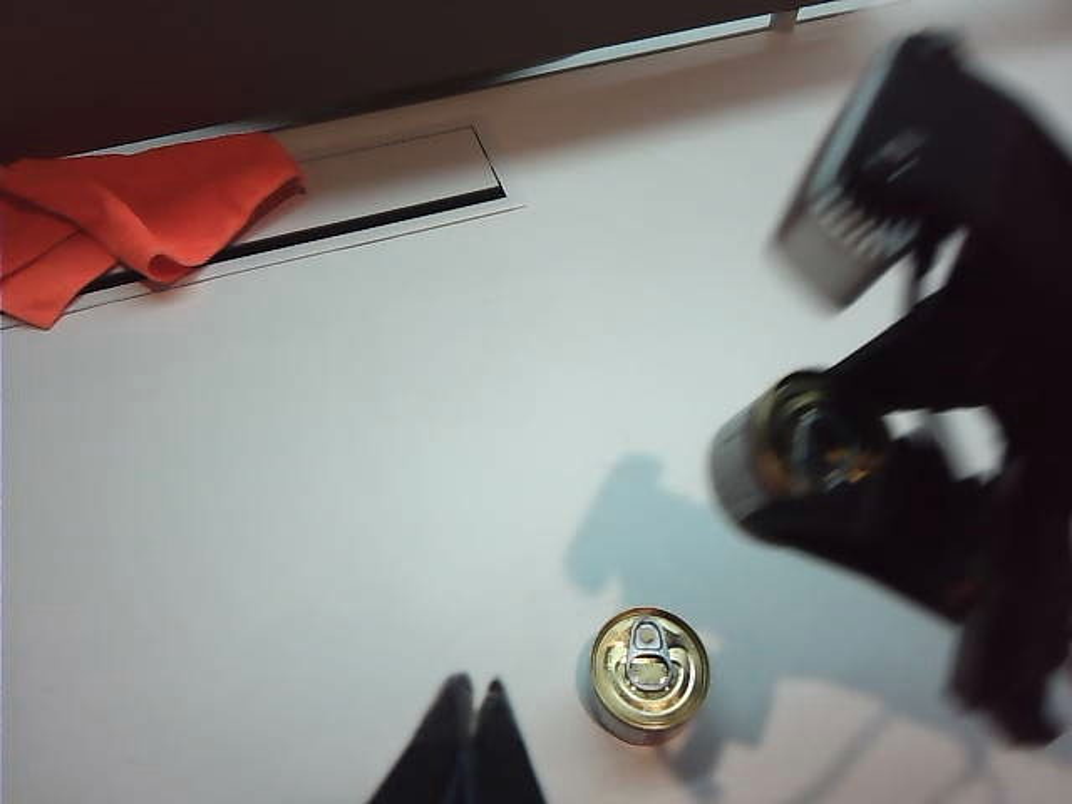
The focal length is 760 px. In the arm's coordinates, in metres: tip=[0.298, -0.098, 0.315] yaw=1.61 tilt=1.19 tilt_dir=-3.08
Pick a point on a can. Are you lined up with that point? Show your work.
Can: at (649, 670)
Where the gripper would land if it went straight down: below the picture
Offset right in the picture ≈ 0.040 m
Offset up in the picture ≈ 0.082 m
Picture right, in the arm's axes = (cos(yaw), sin(yaw)) = (cos(1.61), sin(1.61)) = (-0.039, 0.999)
Picture up, in the arm's axes = (-sin(yaw), cos(yaw)) = (-0.999, -0.039)
Move = offset right × picture right + offset up × picture up = 0.040 × (-0.039, 0.999) + 0.082 × (-0.999, -0.039) = (-0.083, 0.037) m
Goal = tip + move = (0.298, -0.098) + (-0.083, 0.037) = (0.215, -0.061) m
Length of the move = √((-0.083)² + 0.037²) = 0.091 m
Lined up (within 0.02 m)? 0.091 ≥ 0.02, so no
